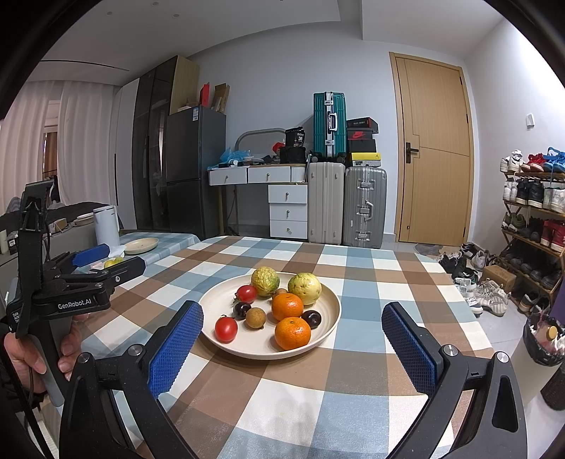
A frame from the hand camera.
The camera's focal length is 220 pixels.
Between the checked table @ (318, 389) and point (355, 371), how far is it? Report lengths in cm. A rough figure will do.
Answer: approx 5 centimeters
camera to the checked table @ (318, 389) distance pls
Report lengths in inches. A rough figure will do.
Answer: Depth: 7 inches.
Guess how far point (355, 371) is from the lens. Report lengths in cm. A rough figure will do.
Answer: 20 centimeters or so.
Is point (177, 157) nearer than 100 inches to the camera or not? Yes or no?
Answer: Yes.
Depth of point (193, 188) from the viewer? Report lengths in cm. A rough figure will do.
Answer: The camera is 200 centimeters from point (193, 188).
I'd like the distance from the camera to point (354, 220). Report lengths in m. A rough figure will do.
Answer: 1.74 meters.
